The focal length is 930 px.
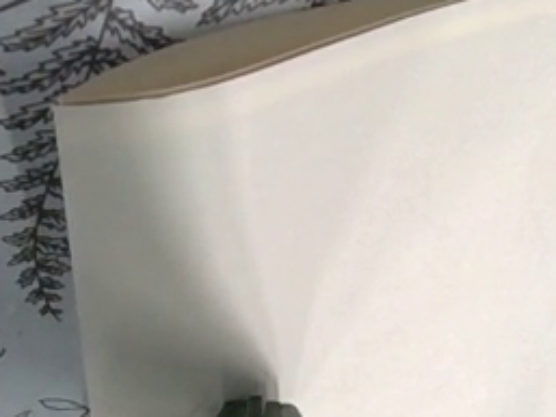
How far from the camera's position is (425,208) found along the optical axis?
0.14 metres

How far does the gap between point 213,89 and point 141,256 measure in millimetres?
24

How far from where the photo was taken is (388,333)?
152 mm

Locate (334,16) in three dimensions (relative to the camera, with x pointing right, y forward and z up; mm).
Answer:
(6, 107, 21)

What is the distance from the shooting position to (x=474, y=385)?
0.572ft

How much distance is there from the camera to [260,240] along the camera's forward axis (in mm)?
122

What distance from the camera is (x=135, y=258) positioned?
0.11 meters

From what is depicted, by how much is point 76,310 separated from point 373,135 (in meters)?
0.04

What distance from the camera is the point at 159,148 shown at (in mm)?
104

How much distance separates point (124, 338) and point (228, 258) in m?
0.02

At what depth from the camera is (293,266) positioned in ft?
0.42

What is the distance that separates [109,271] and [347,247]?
0.04 metres

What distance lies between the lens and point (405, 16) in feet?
0.36

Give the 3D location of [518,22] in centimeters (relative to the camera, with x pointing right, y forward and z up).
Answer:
(3.0, 12.0, 2.3)

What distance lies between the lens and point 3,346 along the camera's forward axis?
11.6 centimetres

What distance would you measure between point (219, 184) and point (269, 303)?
0.03m

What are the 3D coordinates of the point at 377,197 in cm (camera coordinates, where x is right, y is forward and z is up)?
(1.4, 12.9, 0.1)
